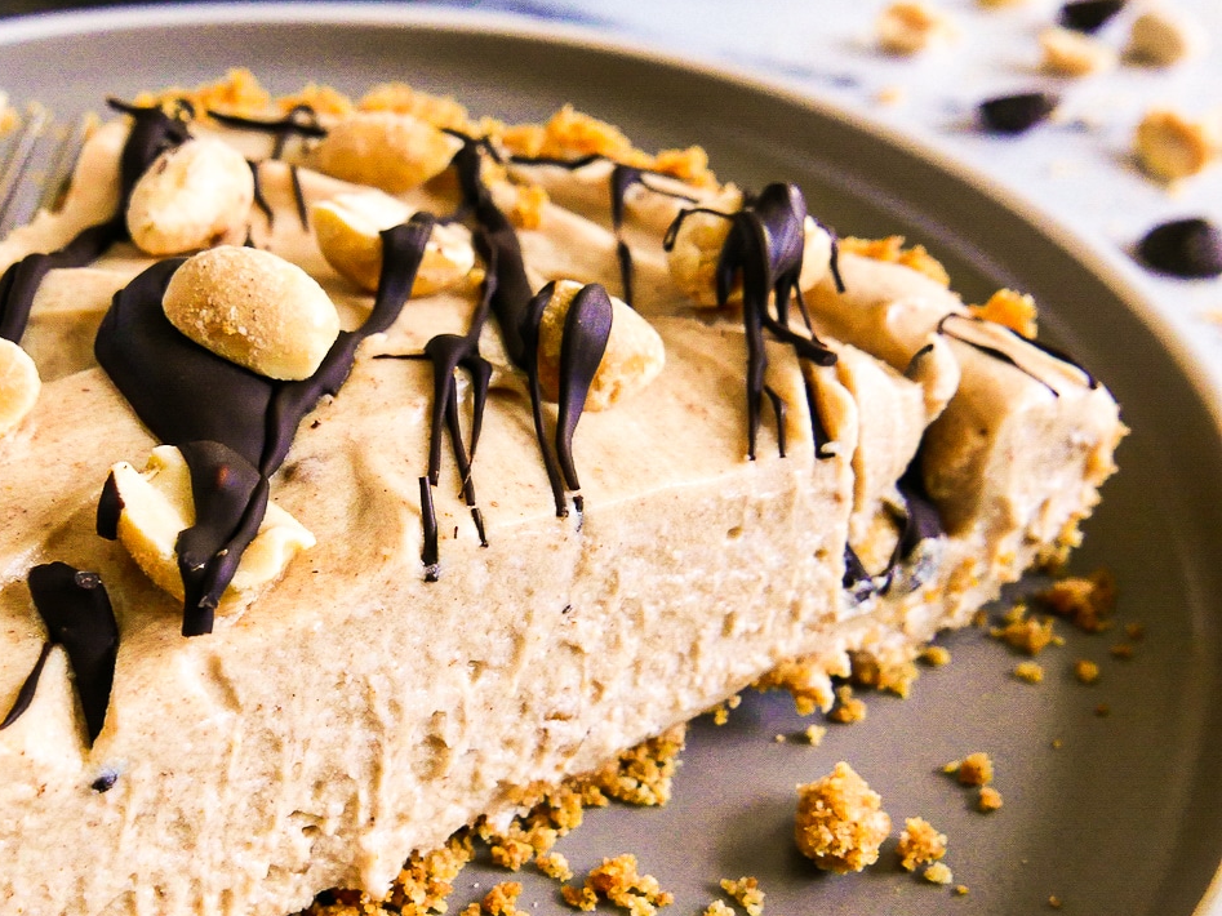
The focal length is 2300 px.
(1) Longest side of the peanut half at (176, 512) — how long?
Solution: 16 mm
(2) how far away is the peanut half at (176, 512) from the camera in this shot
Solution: 192 mm
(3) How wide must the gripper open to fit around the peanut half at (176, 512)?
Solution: 11 mm
